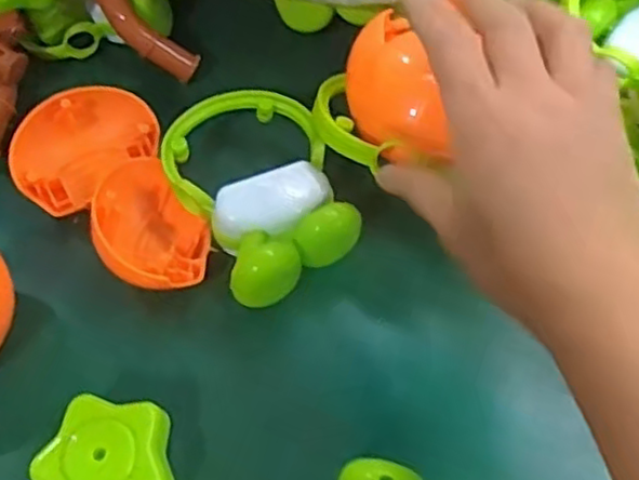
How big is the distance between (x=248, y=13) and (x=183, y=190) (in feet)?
0.70

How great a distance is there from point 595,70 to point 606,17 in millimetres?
103

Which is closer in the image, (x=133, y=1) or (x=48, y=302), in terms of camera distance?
(x=48, y=302)

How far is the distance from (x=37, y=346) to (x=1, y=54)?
0.20 metres

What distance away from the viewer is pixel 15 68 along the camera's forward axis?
1.634 ft

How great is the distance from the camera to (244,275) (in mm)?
407

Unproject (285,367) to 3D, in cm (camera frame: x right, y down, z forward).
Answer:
(-1.9, 7.2, 42.9)

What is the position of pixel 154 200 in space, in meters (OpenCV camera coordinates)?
(-0.104, -0.025, 0.466)

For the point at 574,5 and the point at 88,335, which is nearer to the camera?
the point at 574,5

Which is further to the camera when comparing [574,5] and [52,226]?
[52,226]

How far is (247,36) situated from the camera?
0.59 m

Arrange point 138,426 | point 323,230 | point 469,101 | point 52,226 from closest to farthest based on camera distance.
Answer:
point 469,101 < point 138,426 < point 323,230 < point 52,226

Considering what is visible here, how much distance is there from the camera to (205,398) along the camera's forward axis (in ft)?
1.37

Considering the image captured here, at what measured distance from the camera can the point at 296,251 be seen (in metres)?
0.42

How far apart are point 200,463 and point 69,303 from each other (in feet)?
0.41

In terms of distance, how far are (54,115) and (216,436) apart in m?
0.22

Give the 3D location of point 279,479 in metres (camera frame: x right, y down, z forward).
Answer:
(-0.022, 0.129, 0.405)

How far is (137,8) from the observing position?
1.642 ft

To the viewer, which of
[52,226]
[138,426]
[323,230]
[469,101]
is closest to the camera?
[469,101]

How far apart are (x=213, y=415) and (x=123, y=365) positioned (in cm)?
5.9

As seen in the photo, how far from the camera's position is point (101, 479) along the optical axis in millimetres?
354

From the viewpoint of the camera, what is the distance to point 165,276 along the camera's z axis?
407 millimetres

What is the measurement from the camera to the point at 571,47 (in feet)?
1.01
